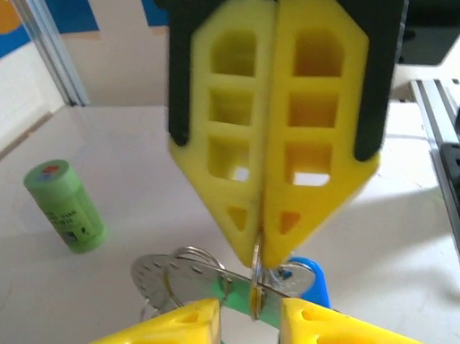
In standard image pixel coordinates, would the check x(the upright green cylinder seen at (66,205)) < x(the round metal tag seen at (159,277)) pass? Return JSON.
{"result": "yes"}

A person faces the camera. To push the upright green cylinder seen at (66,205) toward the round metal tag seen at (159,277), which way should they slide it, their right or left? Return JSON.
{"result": "left"}

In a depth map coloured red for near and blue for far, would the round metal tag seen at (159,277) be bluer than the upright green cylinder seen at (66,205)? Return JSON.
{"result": "no"}

